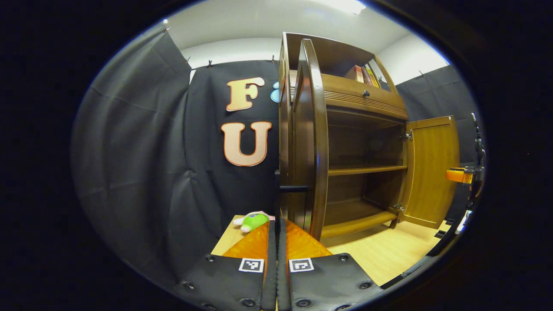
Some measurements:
Measured from the camera, pixel (x=353, y=74) sits behind pixel (x=264, y=257) by 49 centimeters.
The straight-line distance between pixel (x=264, y=257) and pixel (x=365, y=200) is 85 centimeters.
Seen from the camera, pixel (x=197, y=103) lies at a depth of 78 centimeters.
Pixel (x=232, y=168) sits 83 centimeters from the camera.
The estimated depth of pixel (x=187, y=95) from the camera is 75 centimeters.
The distance of pixel (x=353, y=74) from pixel (x=270, y=142) is about 70 centimeters.
Pixel (x=270, y=142) lies at roughly 86 centimeters from the camera.
